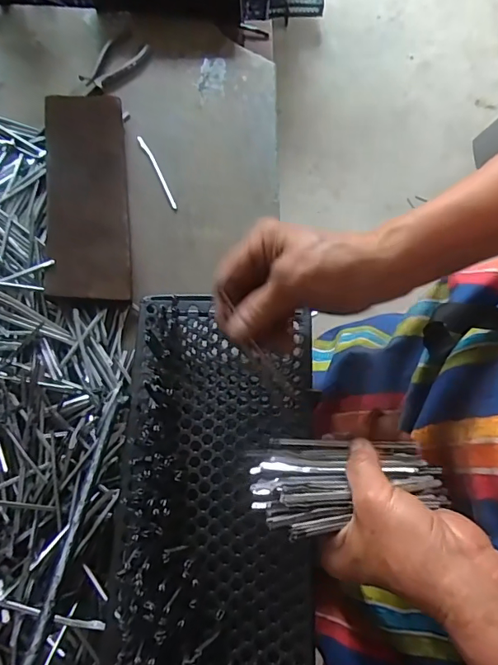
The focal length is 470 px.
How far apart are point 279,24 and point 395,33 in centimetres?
31.5

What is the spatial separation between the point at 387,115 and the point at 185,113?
0.836 m

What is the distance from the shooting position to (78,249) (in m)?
0.489

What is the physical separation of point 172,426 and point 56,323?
19.0cm

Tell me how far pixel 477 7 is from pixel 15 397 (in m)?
1.560

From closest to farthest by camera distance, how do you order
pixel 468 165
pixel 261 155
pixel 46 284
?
pixel 46 284
pixel 261 155
pixel 468 165

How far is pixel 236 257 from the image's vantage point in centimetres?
32.3

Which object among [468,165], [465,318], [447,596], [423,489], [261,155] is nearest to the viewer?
[447,596]

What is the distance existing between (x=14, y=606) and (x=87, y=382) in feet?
0.617

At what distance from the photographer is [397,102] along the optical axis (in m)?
1.230

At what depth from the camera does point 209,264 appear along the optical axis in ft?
1.663

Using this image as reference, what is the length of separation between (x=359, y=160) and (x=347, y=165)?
0.035 metres

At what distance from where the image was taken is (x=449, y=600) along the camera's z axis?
0.242 meters

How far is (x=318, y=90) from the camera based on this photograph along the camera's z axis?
1.217m

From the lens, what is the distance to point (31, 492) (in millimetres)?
393

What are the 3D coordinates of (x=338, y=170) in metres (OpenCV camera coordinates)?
(0.217, -0.392, 1.143)

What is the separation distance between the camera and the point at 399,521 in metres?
0.264

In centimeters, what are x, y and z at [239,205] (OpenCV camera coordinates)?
(-1.0, -14.0, 52.2)

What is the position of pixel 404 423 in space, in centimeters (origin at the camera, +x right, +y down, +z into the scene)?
(13.7, 8.1, 41.7)

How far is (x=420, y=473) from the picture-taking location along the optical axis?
1.051 feet

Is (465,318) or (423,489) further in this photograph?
(465,318)

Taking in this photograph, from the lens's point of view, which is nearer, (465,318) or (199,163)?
(465,318)
